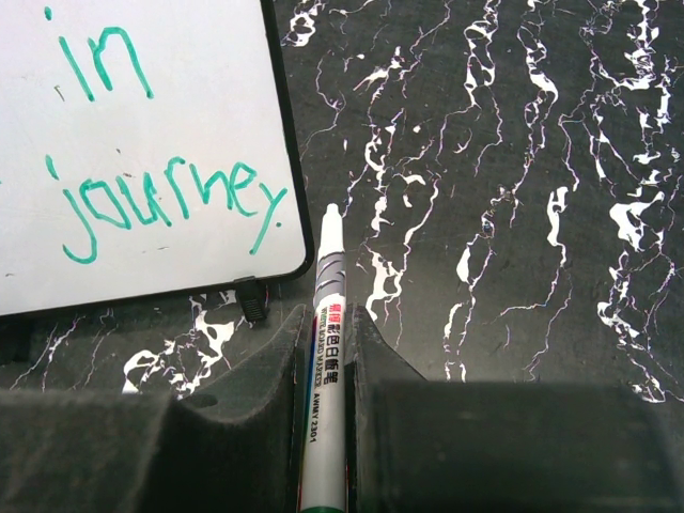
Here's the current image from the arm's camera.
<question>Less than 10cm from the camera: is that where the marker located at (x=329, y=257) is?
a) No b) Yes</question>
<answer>a) No</answer>
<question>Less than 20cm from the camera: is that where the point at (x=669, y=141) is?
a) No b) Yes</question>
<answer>a) No</answer>
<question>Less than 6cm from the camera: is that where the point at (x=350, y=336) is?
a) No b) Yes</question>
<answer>a) No</answer>
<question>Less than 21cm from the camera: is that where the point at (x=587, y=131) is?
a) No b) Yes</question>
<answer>a) No</answer>
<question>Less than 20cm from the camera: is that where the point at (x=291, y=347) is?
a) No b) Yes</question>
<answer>b) Yes</answer>
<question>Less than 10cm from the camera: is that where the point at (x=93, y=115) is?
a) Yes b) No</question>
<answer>b) No</answer>
